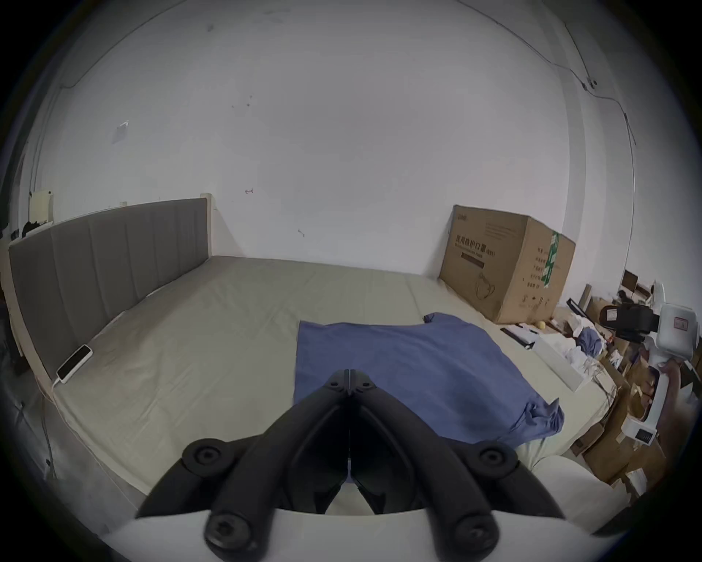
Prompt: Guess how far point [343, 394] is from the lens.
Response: Approximately 8.6 cm.

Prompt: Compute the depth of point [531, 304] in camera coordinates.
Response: Approximately 76.9 cm.

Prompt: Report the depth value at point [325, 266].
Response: Approximately 117.5 cm.

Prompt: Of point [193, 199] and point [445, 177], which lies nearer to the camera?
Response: Point [193, 199].

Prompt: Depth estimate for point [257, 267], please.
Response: Approximately 101.3 cm.

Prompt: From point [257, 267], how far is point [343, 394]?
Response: Approximately 105.5 cm.

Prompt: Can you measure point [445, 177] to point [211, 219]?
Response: Approximately 147.1 cm.

